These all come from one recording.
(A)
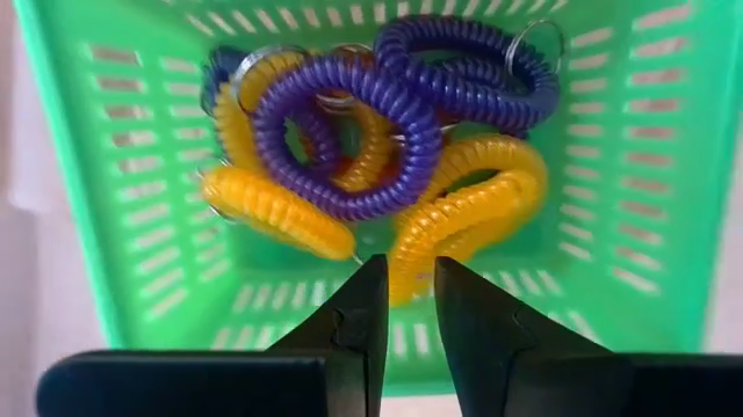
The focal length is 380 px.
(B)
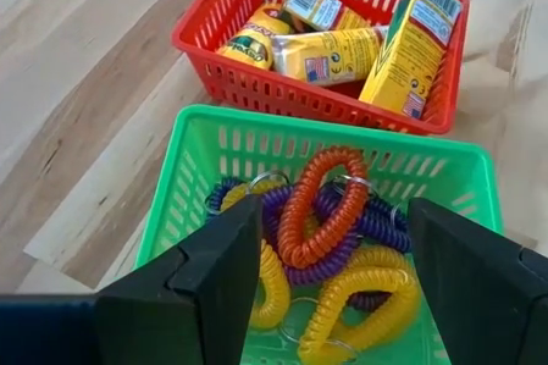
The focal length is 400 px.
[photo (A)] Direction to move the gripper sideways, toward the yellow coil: left.
